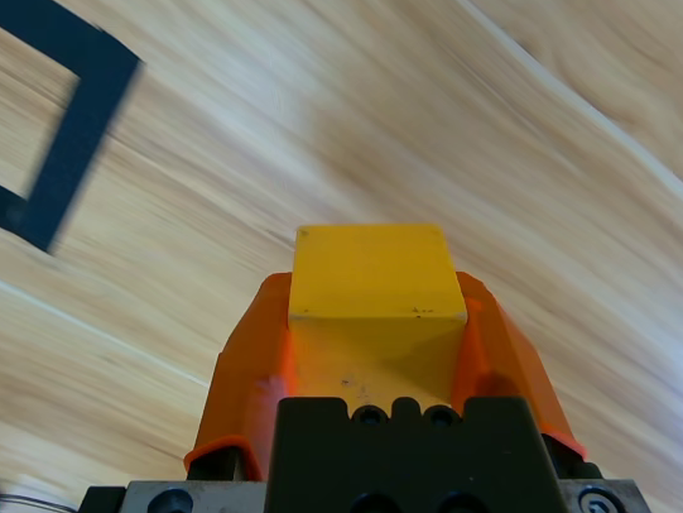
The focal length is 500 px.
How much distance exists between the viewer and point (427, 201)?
0.708 ft

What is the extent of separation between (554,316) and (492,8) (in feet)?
0.478

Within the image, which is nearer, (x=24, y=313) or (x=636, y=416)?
(x=24, y=313)

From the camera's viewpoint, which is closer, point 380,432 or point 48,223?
point 380,432

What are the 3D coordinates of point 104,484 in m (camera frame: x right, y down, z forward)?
(-0.146, 0.140, 0.302)

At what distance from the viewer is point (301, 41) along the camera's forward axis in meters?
0.186

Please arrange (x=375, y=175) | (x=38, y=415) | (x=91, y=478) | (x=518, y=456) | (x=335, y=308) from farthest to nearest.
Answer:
(x=91, y=478)
(x=38, y=415)
(x=375, y=175)
(x=335, y=308)
(x=518, y=456)

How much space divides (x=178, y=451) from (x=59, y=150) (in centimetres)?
17.9

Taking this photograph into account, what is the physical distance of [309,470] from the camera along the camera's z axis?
0.071m

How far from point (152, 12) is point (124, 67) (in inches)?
0.94

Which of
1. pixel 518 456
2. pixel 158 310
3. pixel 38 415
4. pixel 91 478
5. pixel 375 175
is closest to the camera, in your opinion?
pixel 518 456

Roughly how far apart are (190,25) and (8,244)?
0.432 ft

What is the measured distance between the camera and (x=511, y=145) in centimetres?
20.4

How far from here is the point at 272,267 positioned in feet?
0.758

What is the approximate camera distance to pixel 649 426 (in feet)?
0.917

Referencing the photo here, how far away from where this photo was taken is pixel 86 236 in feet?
0.736

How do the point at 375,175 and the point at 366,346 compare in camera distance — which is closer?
the point at 366,346

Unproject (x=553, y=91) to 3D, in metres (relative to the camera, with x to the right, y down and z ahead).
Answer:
(0.084, -0.065, 0.194)

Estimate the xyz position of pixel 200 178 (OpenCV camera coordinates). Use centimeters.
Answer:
(-6.0, -3.3, 21.1)

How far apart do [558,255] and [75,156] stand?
0.712 feet

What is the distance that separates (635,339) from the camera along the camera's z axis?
0.250 m

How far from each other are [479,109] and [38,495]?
340 mm

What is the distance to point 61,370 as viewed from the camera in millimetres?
261
